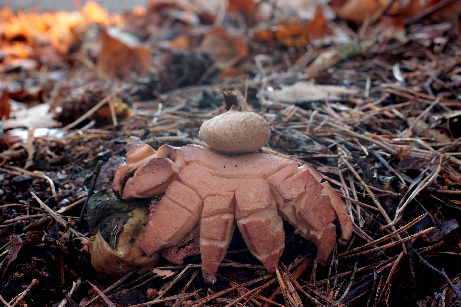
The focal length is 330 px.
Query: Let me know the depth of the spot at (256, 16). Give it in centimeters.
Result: 41.4 centimeters.
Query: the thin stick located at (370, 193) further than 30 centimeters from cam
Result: Nope.
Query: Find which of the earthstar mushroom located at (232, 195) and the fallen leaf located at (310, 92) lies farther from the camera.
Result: The fallen leaf.
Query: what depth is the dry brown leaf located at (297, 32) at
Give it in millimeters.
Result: 297 millimeters.
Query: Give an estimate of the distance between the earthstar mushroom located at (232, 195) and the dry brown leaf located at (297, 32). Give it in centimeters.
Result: 23.6 centimeters.
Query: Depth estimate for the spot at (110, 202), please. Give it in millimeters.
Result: 123 millimeters.
